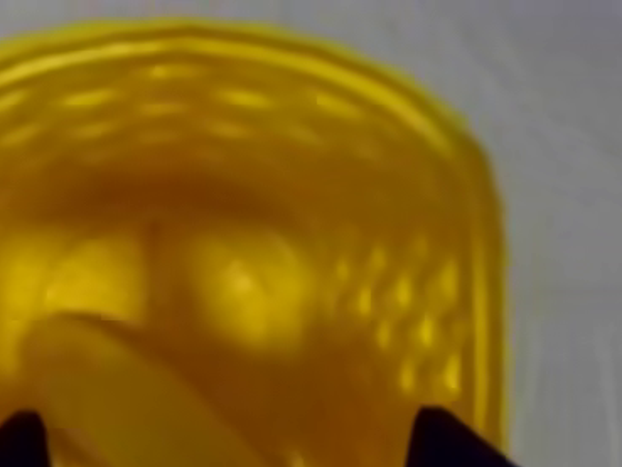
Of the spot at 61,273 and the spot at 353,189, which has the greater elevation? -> The spot at 353,189.
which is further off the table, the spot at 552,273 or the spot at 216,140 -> The spot at 216,140.
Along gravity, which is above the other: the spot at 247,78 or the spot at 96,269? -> The spot at 247,78.
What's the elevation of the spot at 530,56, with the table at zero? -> 0.0 cm.
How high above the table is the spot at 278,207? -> 3.7 cm.
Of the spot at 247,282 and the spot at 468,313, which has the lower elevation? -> The spot at 247,282.
